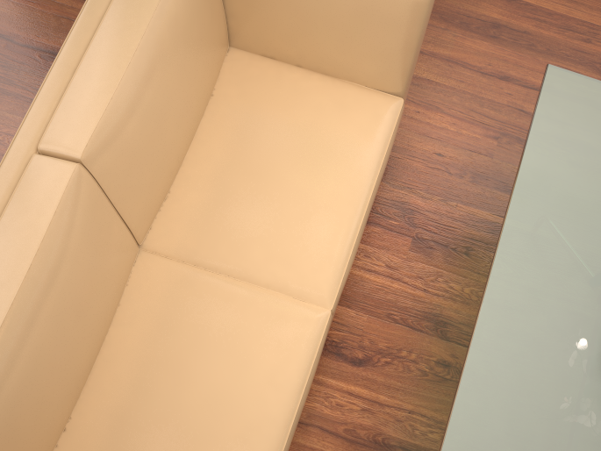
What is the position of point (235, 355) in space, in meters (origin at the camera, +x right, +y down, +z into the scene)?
(-0.18, 0.36, 2.13)

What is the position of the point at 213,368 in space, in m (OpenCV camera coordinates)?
(-0.24, 0.39, 2.11)

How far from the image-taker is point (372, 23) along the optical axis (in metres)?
2.35

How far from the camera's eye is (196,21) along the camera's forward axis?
2270 mm

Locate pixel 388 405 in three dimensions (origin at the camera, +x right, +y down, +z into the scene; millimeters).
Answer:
(290, 595, 2510)

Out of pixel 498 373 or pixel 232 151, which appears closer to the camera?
pixel 498 373

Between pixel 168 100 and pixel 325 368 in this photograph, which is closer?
pixel 168 100

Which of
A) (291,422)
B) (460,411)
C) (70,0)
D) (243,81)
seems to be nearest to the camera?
(460,411)

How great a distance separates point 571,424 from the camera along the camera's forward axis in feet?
6.37

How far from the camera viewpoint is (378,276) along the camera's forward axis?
2.71 m

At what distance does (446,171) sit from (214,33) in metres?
0.99

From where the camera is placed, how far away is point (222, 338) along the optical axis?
216 centimetres

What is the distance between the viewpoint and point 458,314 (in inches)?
105

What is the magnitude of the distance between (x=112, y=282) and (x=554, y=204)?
126 centimetres

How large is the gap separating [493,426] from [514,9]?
193cm

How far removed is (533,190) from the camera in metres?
2.24

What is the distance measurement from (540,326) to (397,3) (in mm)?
983

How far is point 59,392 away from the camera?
194cm

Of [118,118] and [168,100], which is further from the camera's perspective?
[168,100]

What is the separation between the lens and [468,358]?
6.59 feet

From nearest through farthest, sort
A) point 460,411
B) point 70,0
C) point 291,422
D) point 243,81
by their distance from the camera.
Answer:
point 460,411
point 291,422
point 243,81
point 70,0

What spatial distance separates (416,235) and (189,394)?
3.58ft

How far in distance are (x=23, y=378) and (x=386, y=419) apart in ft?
3.92
